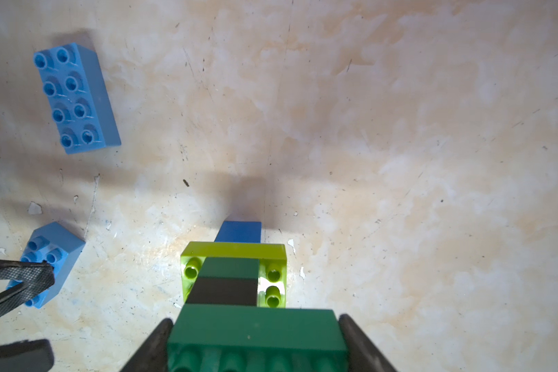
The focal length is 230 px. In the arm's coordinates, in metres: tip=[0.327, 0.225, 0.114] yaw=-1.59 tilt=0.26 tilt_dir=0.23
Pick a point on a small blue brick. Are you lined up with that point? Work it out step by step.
Small blue brick: at (67, 65)
Where the gripper would land: (254, 330)
Gap right in the image ~ -0.130 m
Gap up in the image ~ 0.118 m
Image right, in the arm's axes = (cos(yaw), sin(yaw)) = (cos(-1.59), sin(-1.59)) = (-0.019, -1.000)
Image up, in the arm's axes = (-sin(yaw), cos(yaw)) = (1.000, -0.019)
Move = gap right * image right + gap up * image up = -0.130 * (-0.019, -1.000) + 0.118 * (1.000, -0.019) = (0.120, 0.128) m
Goal = tip + move = (0.327, 0.225) + (0.120, 0.128) = (0.447, 0.353) m
Distance to move = sqrt(0.120**2 + 0.128**2) = 0.175 m
Lined up (within 0.02 m)? 0.175 >= 0.02, so no
